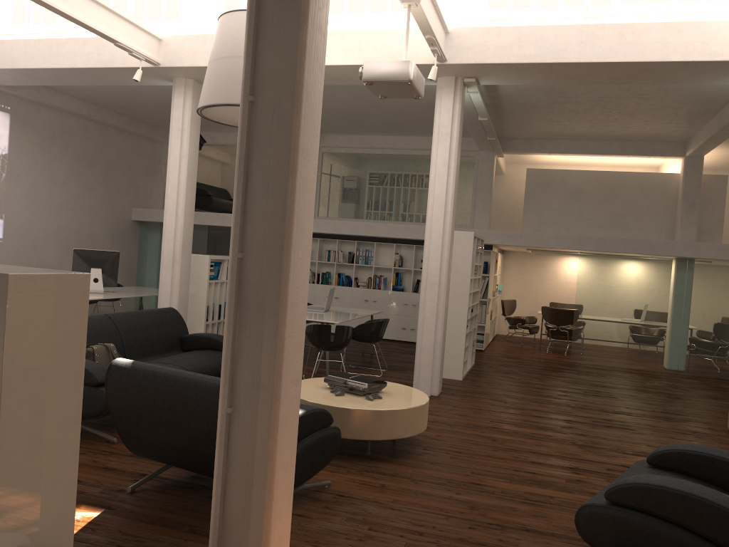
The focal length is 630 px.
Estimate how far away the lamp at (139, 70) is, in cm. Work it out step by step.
Endpoints: (142, 60), (133, 80)
True size ≈ 34.3 cm
Size in the image = √((142 − 133)² + (80 − 60)²) = 22 px
Distance = focal length × true size ÷ size in the image = 630 × 34.3 ÷ 22 = 982.2 cm
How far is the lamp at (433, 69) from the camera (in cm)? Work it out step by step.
Endpoints: (437, 54), (429, 79)
True size ≈ 36.0 cm
Size in the image = √((437 − 429)² + (79 − 54)²) = 26 px
Distance = focal length × true size ÷ size in the image = 630 × 36.0 ÷ 26 = 872.3 cm
